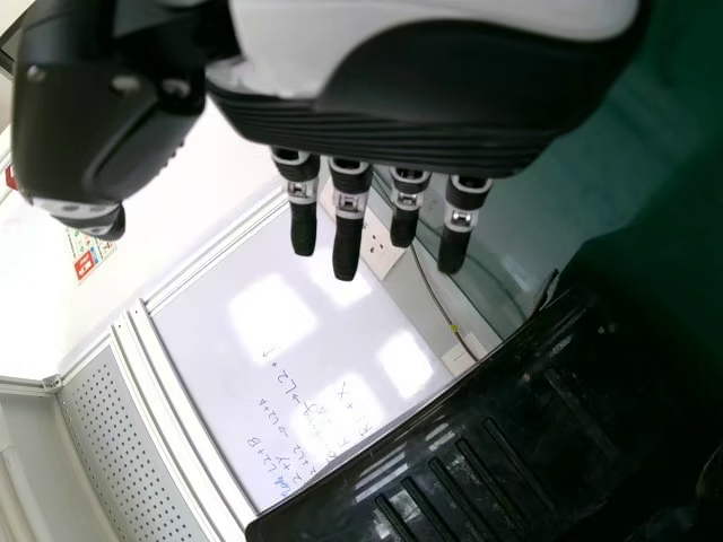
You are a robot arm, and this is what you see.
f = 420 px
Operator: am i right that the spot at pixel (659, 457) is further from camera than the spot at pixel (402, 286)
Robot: No.
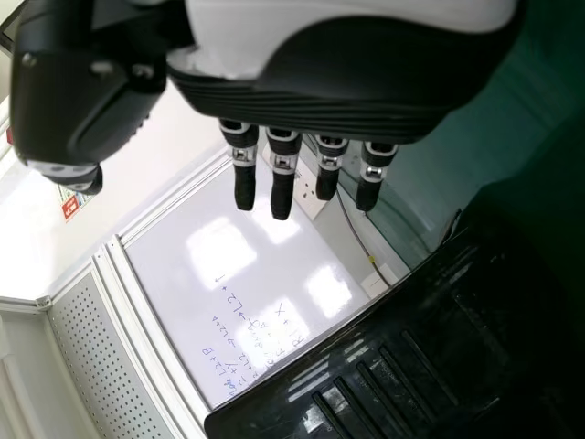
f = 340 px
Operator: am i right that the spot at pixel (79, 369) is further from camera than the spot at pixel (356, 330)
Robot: Yes.
